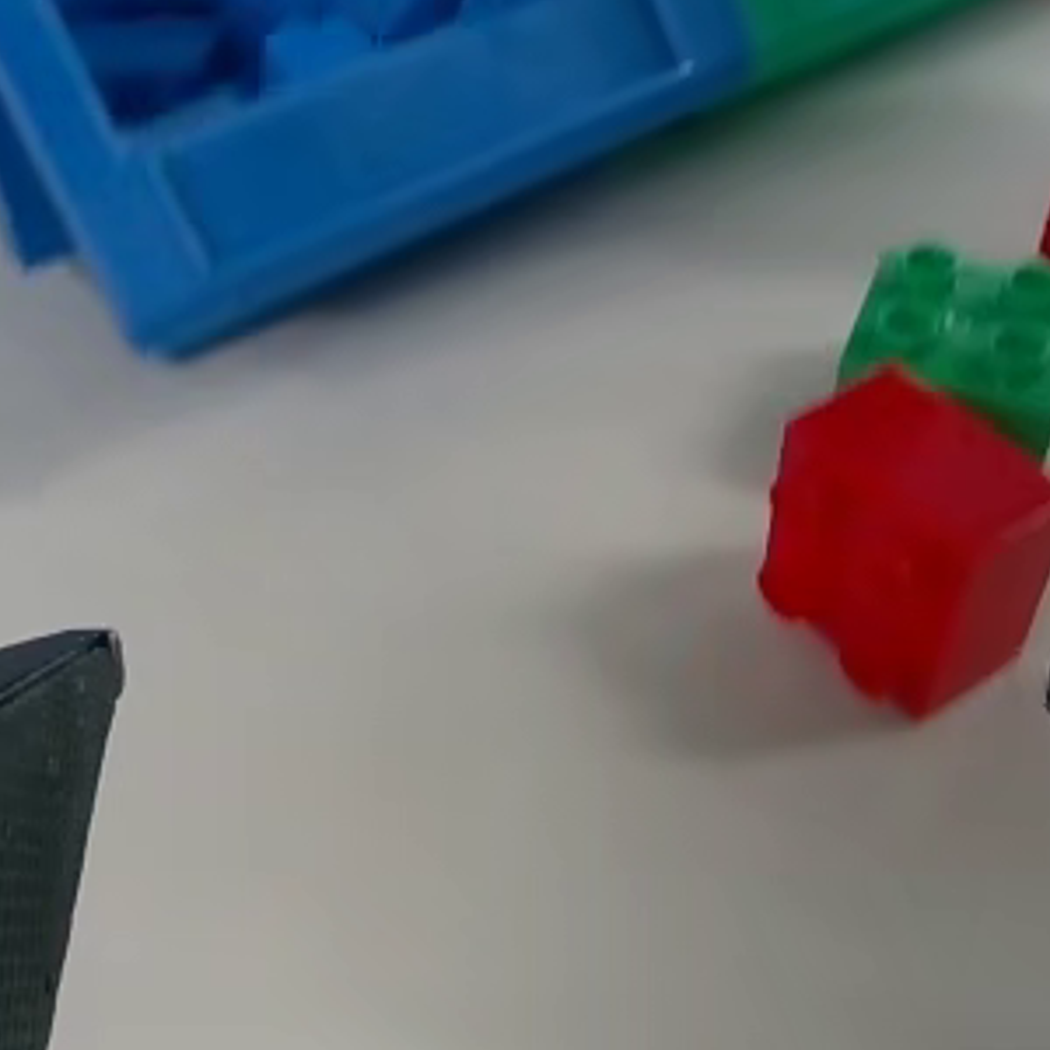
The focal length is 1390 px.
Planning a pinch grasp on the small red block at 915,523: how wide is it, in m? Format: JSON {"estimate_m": 0.043}
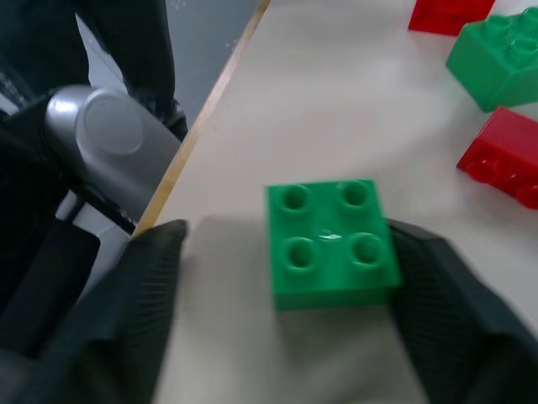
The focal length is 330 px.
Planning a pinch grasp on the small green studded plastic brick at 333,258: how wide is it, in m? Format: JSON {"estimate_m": 0.029}
